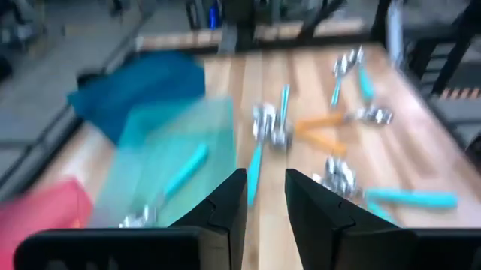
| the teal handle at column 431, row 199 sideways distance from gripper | Right: 241 millimeters |
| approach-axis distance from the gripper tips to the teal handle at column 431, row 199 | 178 millimeters |
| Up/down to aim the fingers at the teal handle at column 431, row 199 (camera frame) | Down |
